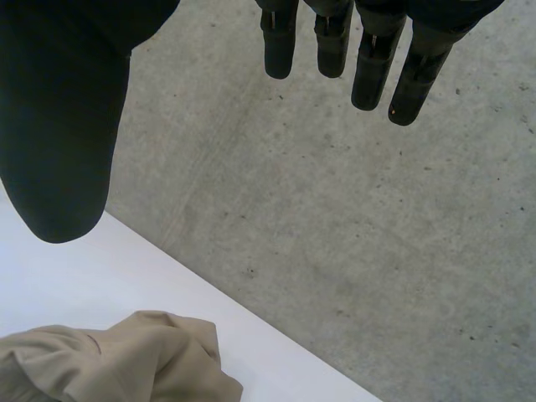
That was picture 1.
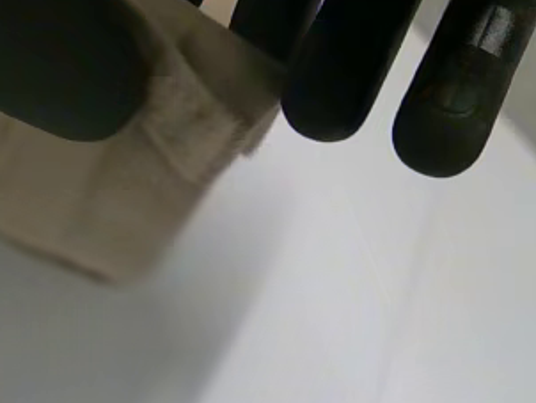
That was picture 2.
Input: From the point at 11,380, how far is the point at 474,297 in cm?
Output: distance from the point at 11,380 to the point at 474,297 is roughly 28 cm
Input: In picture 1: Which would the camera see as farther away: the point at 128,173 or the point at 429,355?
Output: Of the point at 128,173 and the point at 429,355, the one with the larger depth is the point at 128,173.
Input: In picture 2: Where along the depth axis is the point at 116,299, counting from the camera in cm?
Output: From the look of it, the point at 116,299 is 22 cm from the camera.
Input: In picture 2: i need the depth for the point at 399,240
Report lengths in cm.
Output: The point at 399,240 appears at a camera distance of 36 cm.
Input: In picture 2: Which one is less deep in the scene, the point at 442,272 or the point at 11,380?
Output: Of the point at 11,380 and the point at 442,272, the one nearer the lens is the point at 11,380.
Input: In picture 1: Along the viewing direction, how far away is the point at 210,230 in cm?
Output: From where the picture was taken, the point at 210,230 is about 73 cm away.
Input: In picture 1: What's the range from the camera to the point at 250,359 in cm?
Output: The point at 250,359 is at a depth of 57 cm.
